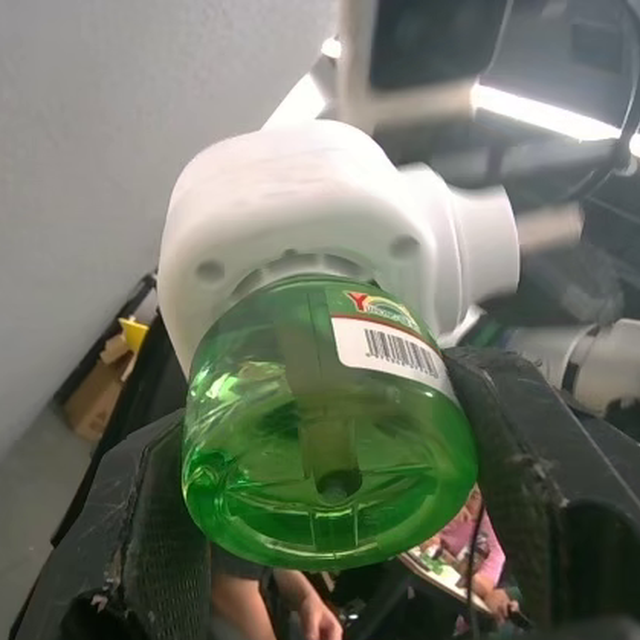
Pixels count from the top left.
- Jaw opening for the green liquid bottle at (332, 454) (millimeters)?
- 39 millimeters.
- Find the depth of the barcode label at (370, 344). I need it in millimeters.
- 80 millimeters.
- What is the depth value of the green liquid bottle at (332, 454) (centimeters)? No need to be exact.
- 8 centimeters.
